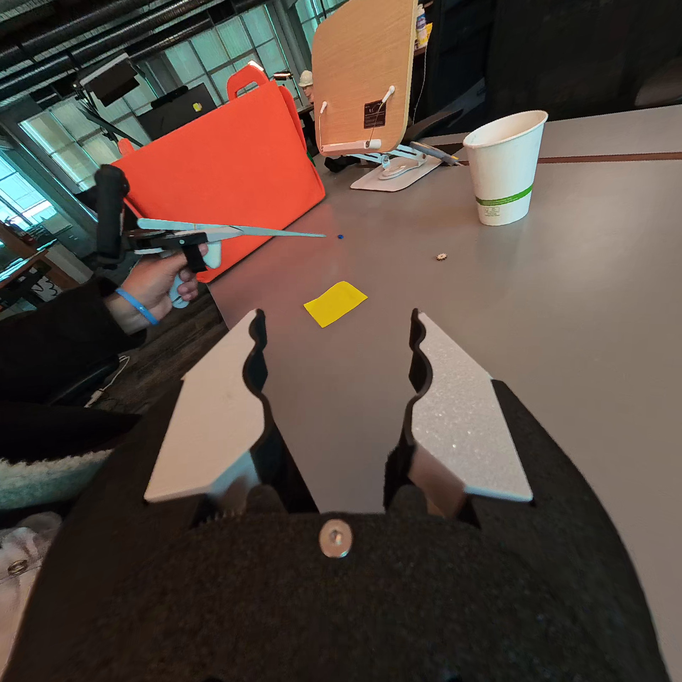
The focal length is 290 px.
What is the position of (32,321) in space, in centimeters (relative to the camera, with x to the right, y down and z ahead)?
(-42.5, -2.6, 39.4)

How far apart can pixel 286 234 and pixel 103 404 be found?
2.163 meters

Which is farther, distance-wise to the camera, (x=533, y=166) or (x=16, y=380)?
(x=16, y=380)

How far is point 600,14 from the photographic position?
0.663 meters

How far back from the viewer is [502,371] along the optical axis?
9.94 inches

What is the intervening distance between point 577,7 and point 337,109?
64.1cm

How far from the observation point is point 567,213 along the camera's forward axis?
1.199ft

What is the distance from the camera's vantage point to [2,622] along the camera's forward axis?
0.195 metres

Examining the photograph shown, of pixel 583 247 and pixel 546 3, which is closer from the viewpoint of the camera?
pixel 583 247

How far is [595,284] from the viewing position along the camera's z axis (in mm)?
277

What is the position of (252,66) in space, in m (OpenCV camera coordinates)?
(-0.200, -0.621, 0.647)

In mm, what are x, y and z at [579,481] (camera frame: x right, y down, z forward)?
(52, 31, 62)

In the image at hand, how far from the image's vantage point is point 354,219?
2.050 ft

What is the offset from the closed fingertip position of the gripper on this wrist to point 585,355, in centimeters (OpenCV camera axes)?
(20.1, 2.7, 8.2)

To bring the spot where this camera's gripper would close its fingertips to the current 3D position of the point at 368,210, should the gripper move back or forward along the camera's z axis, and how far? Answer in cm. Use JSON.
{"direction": "forward", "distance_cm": 47.7}

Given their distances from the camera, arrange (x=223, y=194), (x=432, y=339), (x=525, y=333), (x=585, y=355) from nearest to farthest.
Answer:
1. (x=432, y=339)
2. (x=585, y=355)
3. (x=525, y=333)
4. (x=223, y=194)

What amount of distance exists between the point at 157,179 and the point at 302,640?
0.712m

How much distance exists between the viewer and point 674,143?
1.242 ft

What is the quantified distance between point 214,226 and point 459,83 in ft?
4.393

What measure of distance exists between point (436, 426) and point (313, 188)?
2.691 feet

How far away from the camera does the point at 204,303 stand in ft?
8.104

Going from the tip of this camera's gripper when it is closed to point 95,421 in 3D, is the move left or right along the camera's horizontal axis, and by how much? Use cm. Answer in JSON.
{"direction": "left", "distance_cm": 30.7}

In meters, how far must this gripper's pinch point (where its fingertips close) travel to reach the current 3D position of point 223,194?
0.624

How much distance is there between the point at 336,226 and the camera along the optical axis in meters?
0.641

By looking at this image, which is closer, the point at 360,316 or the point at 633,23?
the point at 360,316

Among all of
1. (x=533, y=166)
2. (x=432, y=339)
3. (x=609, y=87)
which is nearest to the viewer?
(x=432, y=339)

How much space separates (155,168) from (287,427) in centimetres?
56.5
